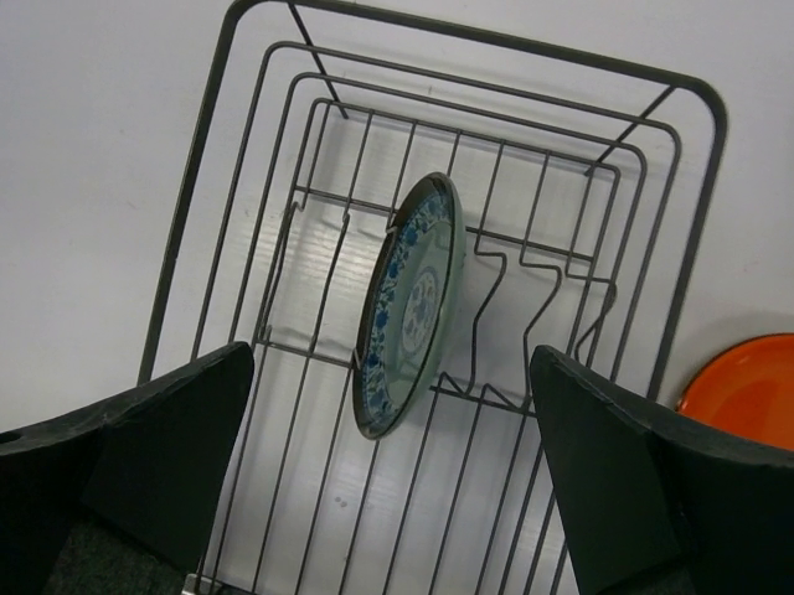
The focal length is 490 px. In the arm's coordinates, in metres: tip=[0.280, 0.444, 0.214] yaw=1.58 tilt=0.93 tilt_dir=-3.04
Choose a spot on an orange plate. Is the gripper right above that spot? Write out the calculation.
Orange plate: at (740, 396)
Going straight down, the gripper lands at: (435, 335)
Gap right in the picture ~ 0.202 m
Gap up in the picture ~ -0.038 m
Picture right, in the arm's axes = (cos(yaw), sin(yaw)) = (cos(1.58), sin(1.58)) = (-0.009, 1.000)
Picture up, in the arm's axes = (-sin(yaw), cos(yaw)) = (-1.000, -0.009)
Move = gap right * picture right + gap up * picture up = 0.202 * (-0.009, 1.000) + (-0.038) * (-1.000, -0.009) = (0.036, 0.202) m
New position = tip + move = (0.280, 0.444) + (0.036, 0.202) = (0.316, 0.646) m
Length of the move = sqrt(0.036**2 + 0.202**2) = 0.205 m
Lined up (within 0.02 m)? 0.205 >= 0.02, so no
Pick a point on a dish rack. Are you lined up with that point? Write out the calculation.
Dish rack: at (583, 185)
Going straight down, the gripper lands at: (435, 335)
Gap right in the picture ~ 0.102 m
Gap up in the picture ~ 0.104 m
Picture right, in the arm's axes = (cos(yaw), sin(yaw)) = (cos(1.58), sin(1.58)) = (-0.009, 1.000)
Picture up, in the arm's axes = (-sin(yaw), cos(yaw)) = (-1.000, -0.009)
Move = gap right * picture right + gap up * picture up = 0.102 * (-0.009, 1.000) + 0.104 * (-1.000, -0.009) = (-0.105, 0.101) m
New position = tip + move = (0.280, 0.444) + (-0.105, 0.101) = (0.175, 0.545) m
Length of the move = sqrt((-0.105)**2 + 0.101**2) = 0.146 m
Lined up (within 0.02 m)? 0.146 >= 0.02, so no
